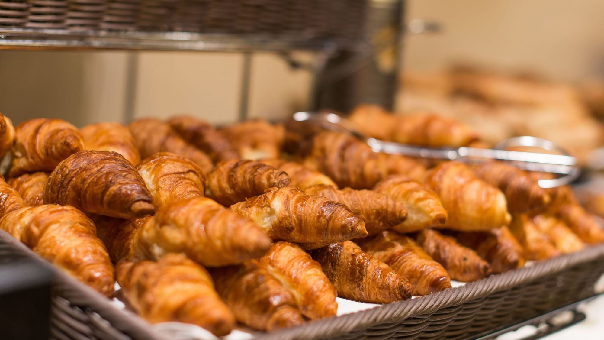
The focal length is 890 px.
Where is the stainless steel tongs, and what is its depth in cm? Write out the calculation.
Location: (466, 153)
Edges: (294, 119), (579, 170)
Apparent size = √((579 - 294)² + (170 - 119)²) = 290 px
Real size ≈ 24.5 cm
Depth = focal length × real size / apparent size = 890 × 24.5 / 290 = 75.2 cm
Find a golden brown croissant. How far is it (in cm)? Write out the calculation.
Location: (200, 233)
Edges: (138, 230), (270, 238)
Apparent size = √((270 - 138)² + (238 - 230)²) = 132 px
Real size ≈ 7.2 cm
Depth = focal length × real size / apparent size = 890 × 7.2 / 132 = 48.5 cm
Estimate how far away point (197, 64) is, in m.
0.921
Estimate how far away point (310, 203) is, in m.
0.525
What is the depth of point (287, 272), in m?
0.510
